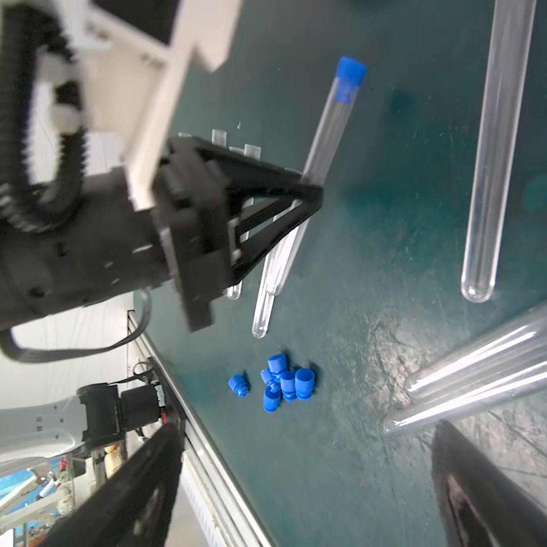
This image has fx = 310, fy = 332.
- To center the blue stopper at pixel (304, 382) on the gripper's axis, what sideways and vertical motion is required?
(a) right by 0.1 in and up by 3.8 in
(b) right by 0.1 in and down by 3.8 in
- (b)
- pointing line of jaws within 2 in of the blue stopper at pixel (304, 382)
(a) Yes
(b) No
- (b)
